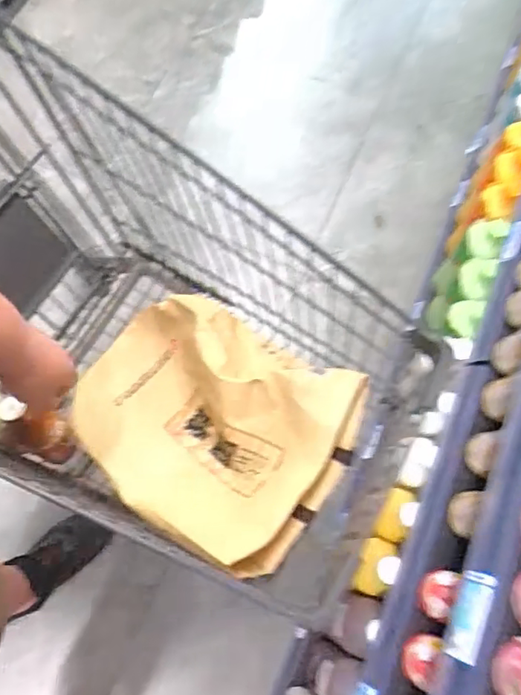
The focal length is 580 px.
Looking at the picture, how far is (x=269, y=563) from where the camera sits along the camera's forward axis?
74.2 centimetres

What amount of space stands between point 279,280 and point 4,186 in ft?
1.25

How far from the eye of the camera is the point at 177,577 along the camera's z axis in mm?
1196

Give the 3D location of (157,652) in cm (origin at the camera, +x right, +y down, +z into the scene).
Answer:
(-20.7, 60.9, 115.5)

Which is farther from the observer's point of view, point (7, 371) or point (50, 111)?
point (50, 111)

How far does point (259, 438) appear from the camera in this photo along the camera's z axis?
0.80 m

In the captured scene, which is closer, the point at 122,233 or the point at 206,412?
the point at 206,412

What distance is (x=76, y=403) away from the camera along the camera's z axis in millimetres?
907

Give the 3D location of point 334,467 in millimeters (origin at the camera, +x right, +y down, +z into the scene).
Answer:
(105, 170, 817)

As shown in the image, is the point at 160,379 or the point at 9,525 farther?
the point at 9,525

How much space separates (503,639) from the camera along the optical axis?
0.54m

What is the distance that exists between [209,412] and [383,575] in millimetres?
364

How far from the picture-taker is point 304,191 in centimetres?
152.9

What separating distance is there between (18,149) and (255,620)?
3.173 feet

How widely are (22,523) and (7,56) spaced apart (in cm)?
82.8

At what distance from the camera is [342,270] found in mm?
662

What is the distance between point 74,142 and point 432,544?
0.75 m

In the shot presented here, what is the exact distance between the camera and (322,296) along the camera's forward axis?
2.376 ft

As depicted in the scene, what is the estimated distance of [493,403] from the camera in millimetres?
827

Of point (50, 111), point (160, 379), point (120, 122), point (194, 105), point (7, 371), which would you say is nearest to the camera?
point (7, 371)

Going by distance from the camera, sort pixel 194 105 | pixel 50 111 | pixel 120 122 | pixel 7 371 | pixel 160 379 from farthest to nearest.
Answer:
1. pixel 194 105
2. pixel 160 379
3. pixel 50 111
4. pixel 120 122
5. pixel 7 371

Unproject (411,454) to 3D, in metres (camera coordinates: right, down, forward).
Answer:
(0.257, 0.182, 0.986)

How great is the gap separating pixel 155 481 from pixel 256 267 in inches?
13.95
